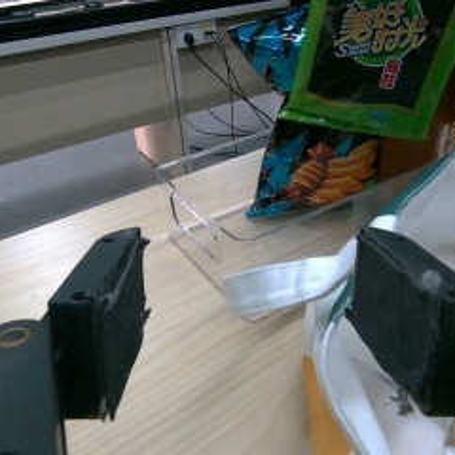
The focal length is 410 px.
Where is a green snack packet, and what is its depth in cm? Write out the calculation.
Position in the image: (382, 48)
Edges: (304, 47), (452, 71)
Apparent span = sqrt((452 - 304)**2 + (71 - 47)**2) = 150 px
True span ~ 10.8 cm
Distance from the camera = focal length * true span / apparent span = 410 * 10.8 / 150 = 29.5 cm
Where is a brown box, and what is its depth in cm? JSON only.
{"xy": [406, 156], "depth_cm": 37.0}
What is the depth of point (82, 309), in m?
0.07
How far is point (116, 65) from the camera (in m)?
1.48
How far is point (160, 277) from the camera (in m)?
0.38
